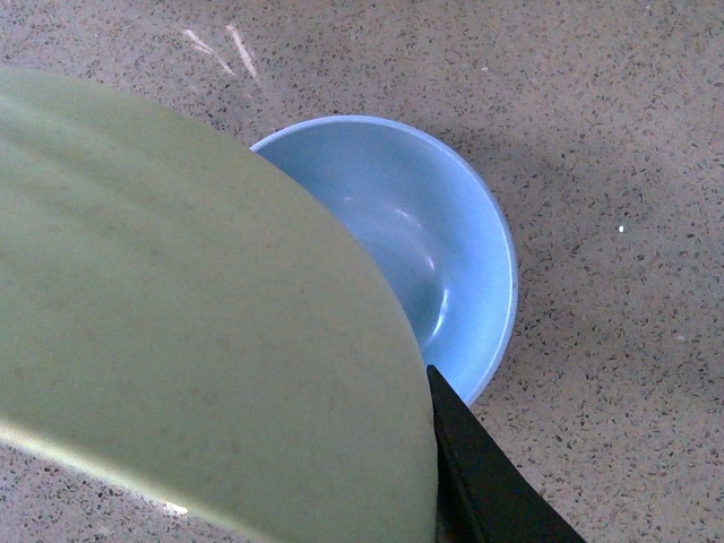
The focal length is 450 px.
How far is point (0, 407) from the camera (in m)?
0.04
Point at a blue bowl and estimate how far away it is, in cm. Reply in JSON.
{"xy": [413, 203], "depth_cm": 21.3}
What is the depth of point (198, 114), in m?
0.25
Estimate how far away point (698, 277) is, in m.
0.20
